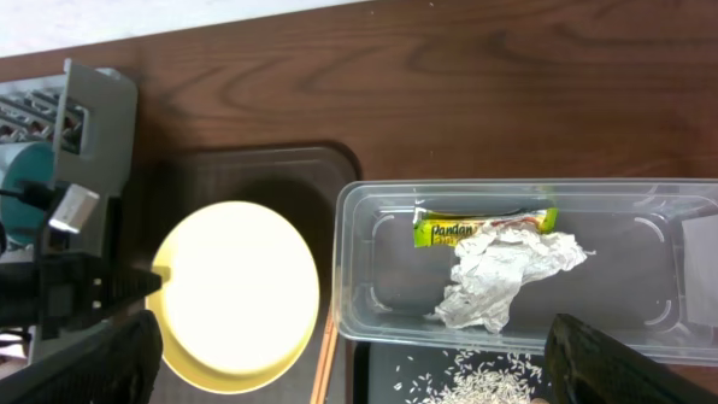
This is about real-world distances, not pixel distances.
Please give distance of the point at (525,241) from the point at (88,118).

50.5 cm

Is the point at (525,241) in excess of 30 cm from the lens?

yes

If I'm looking through this camera, how far away is the point at (692,329)?

35.3 cm

Say the depth of the point at (88,118).

45.2 cm

Which is nearer to the camera, would you say: the point at (708,85) or the point at (35,123)?

the point at (708,85)

What's the range from the camera to the point at (225,270)?

43.1 cm

Give me the depth of the point at (475,88).

44.3 cm

